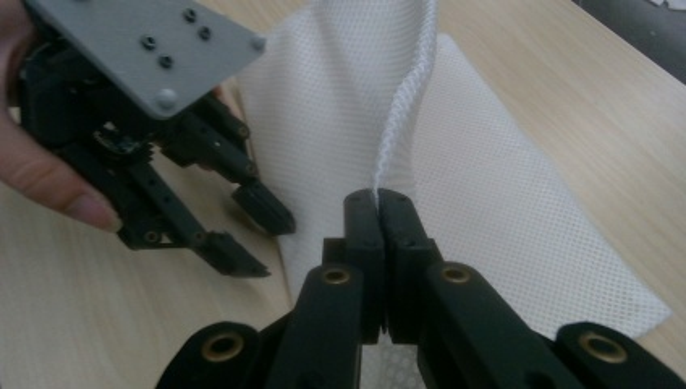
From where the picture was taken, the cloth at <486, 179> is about 27.0 cm away.
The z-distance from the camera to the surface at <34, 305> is 19.9 cm.
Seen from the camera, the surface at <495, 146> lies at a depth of 28.4 cm.
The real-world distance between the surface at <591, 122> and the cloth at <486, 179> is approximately 12.6 cm.
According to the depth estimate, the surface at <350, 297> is 6.6 cm from the camera.
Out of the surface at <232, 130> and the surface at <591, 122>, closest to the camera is the surface at <232, 130>.
